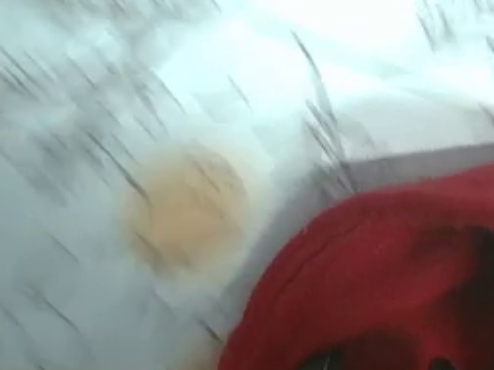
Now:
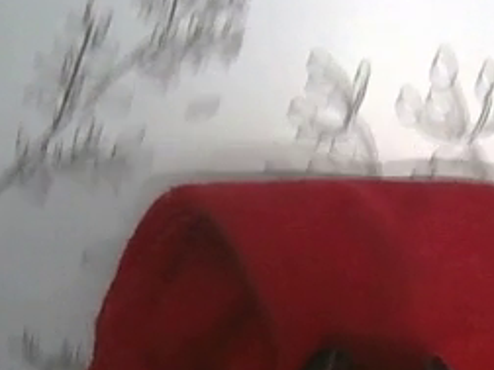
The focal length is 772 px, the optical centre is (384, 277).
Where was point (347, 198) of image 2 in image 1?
moved
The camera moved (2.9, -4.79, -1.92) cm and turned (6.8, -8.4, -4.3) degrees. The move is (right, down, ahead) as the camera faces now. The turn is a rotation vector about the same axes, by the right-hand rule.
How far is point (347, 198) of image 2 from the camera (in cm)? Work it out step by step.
Same point in image 1: it moved, so can't triangulate
Depth ≈ 13.8 cm
